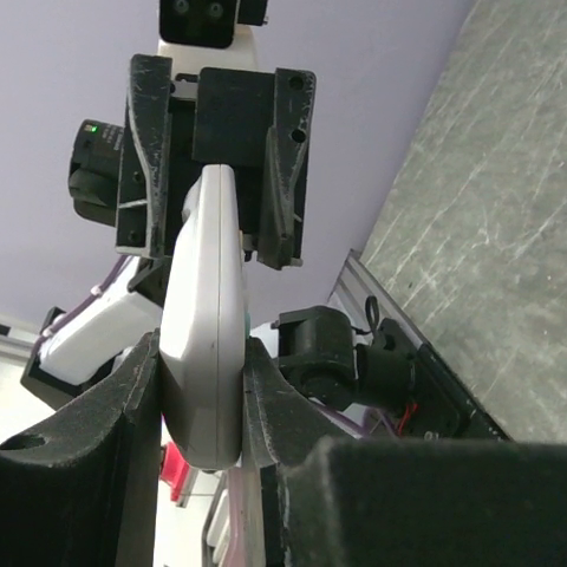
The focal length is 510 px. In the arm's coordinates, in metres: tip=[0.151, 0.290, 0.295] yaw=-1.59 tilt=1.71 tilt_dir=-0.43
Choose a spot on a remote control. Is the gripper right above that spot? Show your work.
Remote control: at (207, 319)
Spot straight below the gripper: right of the image
Error right in the image ≈ 0.020 m (measured in the arm's xy plane; from this camera angle, the point appears left of the landing spot)
Error up in the image ≈ -0.024 m
Image right, in the arm's axes = (cos(yaw), sin(yaw)) = (cos(-1.59), sin(-1.59)) = (-0.019, -1.000)
Image up, in the arm's axes = (-sin(yaw), cos(yaw)) = (1.000, -0.019)
Move = error right * image right + error up * image up = 0.020 * (-0.019, -1.000) + (-0.024) * (1.000, -0.019) = (-0.024, -0.020) m
New position = tip + move = (0.151, 0.290) + (-0.024, -0.020) = (0.127, 0.270) m
Length of the move = sqrt((-0.024)^2 + (-0.020)^2) = 0.031 m
Lined up (within 0.02 m)? 0.031 >= 0.02, so no
